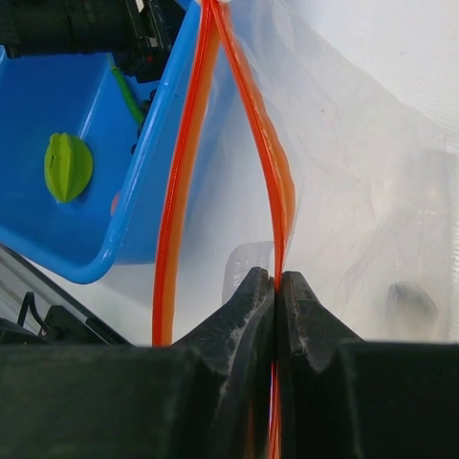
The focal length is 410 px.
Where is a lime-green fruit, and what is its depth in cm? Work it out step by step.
Pixel: (67, 160)
Edges: (68, 134), (68, 201)
Size in the image = 201 - 134 = 67 px
Real size: about 9.0 cm
Depth = focal length * real size / size in the image = 410 * 9.0 / 67 = 55.1 cm
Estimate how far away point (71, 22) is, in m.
0.37
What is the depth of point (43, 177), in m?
0.57
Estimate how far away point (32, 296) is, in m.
0.56
